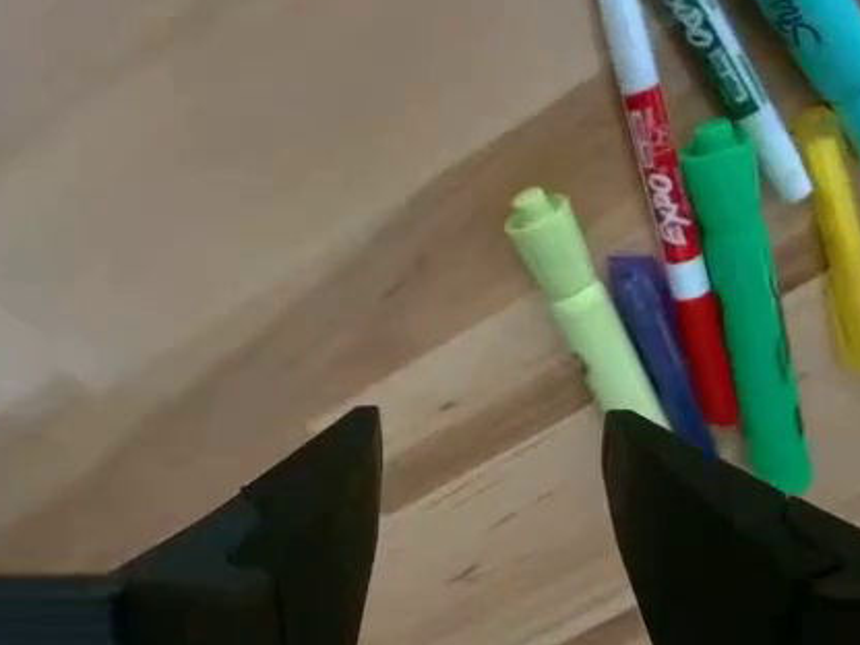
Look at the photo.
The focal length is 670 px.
Working left-to-right across the frame, which of the red marker at x=619, y=1 and the yellow marker at x=858, y=302 gets handled last, the red marker at x=619, y=1 or the yellow marker at x=858, y=302?
Answer: the yellow marker
Which edge of the image, right or left, is the gripper closer to than the yellow marker at x=858, y=302 is?
Answer: left
Would the left arm have the shorter reach to the red marker at x=619, y=1, if arms stood at the photo's left and right edges?
Answer: no
If the robot collected items in top-down order as shown in the photo, which of the light green marker at x=542, y=226 or the red marker at x=619, y=1 would be collected later?
Answer: the light green marker
